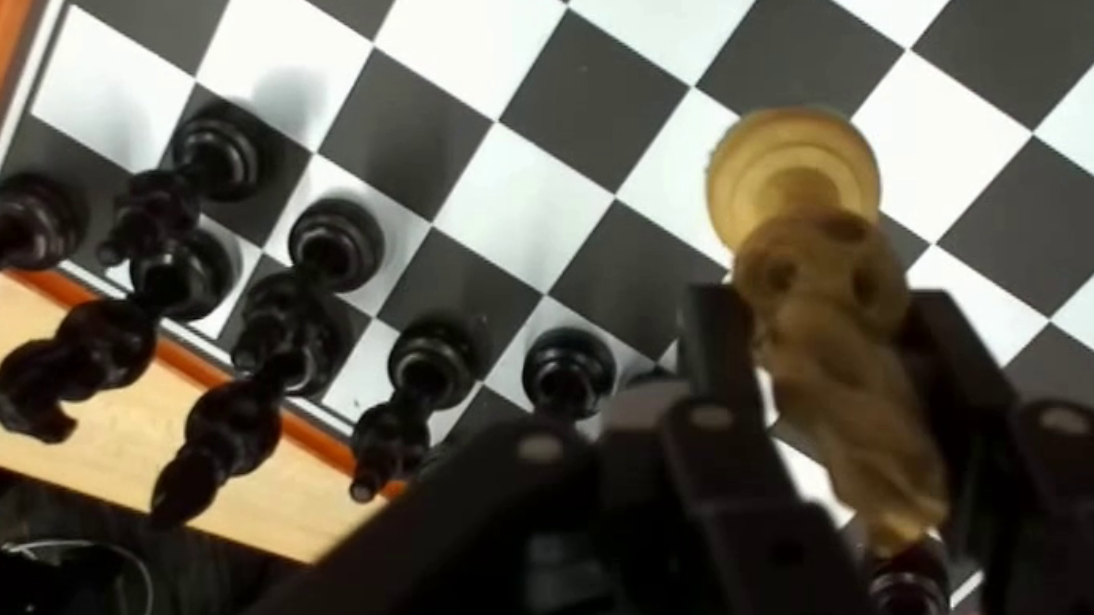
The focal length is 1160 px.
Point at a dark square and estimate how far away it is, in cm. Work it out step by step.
Position in the image: (1045, 225)
Opposite edges: (994, 282), (1091, 176)
Apparent size = √((1091 - 994)² + (282 - 176)²) = 144 px
True size ≈ 3.8 cm
Depth = focal length · true size / apparent size = 1160 · 3.8 / 144 = 30.6 cm
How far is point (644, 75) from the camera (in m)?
0.306
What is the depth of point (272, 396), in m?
0.329
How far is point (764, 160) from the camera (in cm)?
18.2
